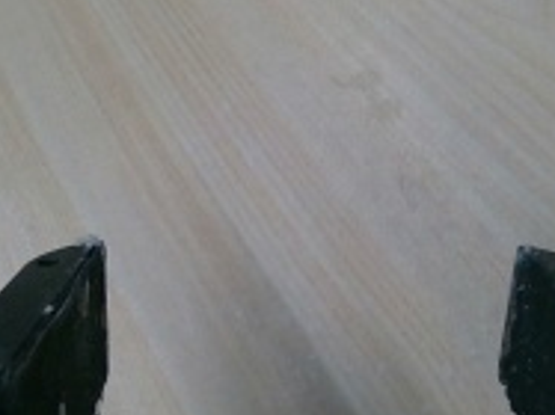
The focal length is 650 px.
Quick one: point (126,366) nearer the lens than point (292,10)? Yes
Quick one: point (449,40) nearer the lens than point (467,291)? No
Quick one: point (319,28) nearer the lens than point (259,289)? No
How long would a straight line from point (319,28) to point (292,10) be? Use m. No need to be exact. Just the number. 0.01
What's the range from the camera to point (262,208)? Use m. No need to be exact. Just the number. 0.16
Distance from point (259,289) to point (262,208)? Use m. No need to be exact. Just the number. 0.02
Based on this photo, what's the distance between point (126,366) and point (449,40)? Use m. No need to be exact. Just the number. 0.12
